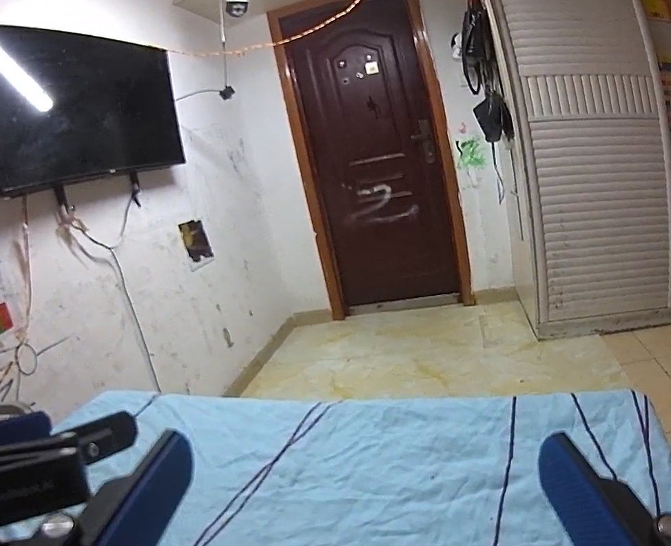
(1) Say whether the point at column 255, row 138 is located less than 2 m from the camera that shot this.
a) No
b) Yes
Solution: a) No
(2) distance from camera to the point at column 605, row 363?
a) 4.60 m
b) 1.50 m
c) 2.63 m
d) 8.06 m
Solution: b) 1.50 m
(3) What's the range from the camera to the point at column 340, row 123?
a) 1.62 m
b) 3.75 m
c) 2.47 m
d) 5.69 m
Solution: c) 2.47 m
